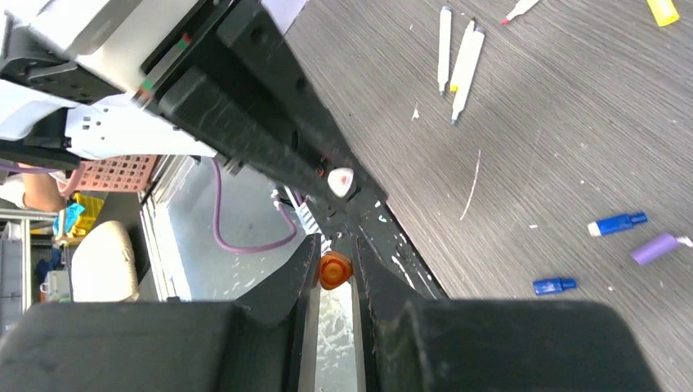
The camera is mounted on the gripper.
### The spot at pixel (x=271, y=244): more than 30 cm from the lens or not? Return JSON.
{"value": true}

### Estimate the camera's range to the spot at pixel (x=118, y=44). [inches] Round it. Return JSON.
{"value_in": 5}

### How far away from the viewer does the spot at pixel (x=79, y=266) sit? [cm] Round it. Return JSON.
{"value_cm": 100}

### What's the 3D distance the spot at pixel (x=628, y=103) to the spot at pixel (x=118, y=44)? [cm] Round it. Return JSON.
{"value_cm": 38}

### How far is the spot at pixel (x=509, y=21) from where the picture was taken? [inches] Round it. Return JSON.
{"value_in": 15}

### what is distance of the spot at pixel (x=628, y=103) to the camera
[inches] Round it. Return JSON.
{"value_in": 12}

